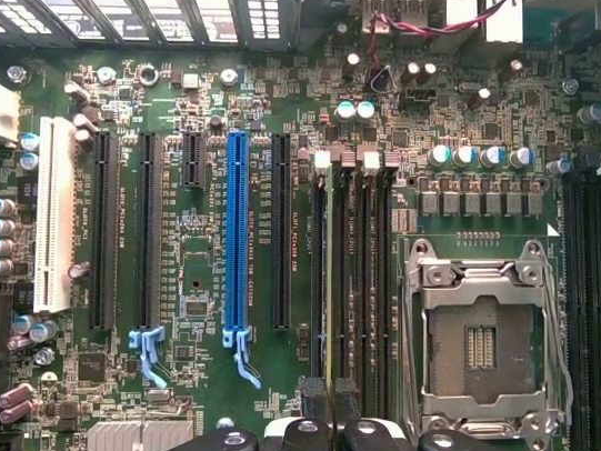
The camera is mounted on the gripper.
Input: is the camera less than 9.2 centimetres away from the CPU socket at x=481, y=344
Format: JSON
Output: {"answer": false}
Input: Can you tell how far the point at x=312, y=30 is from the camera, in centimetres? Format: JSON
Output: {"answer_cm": 21.4}
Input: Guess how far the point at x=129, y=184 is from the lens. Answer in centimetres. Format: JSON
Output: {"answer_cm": 21.0}
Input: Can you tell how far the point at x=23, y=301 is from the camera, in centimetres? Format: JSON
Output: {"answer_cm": 20.2}
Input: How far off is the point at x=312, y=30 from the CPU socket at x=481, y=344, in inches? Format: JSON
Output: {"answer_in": 6.8}
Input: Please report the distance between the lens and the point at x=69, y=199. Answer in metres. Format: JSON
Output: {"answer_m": 0.204}
